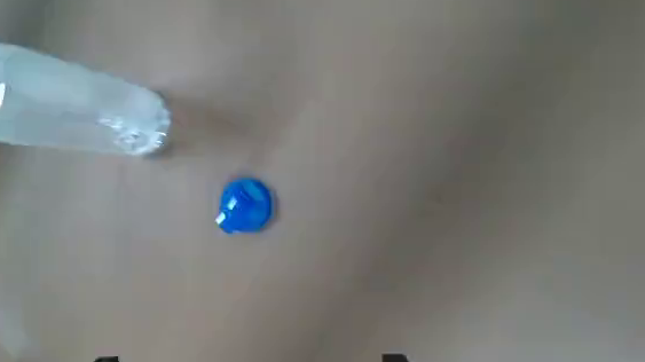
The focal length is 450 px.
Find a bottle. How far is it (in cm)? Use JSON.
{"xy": [20, 96], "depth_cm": 36.9}
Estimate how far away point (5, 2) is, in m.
0.681
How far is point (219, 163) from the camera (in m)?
0.546
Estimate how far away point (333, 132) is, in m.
0.492
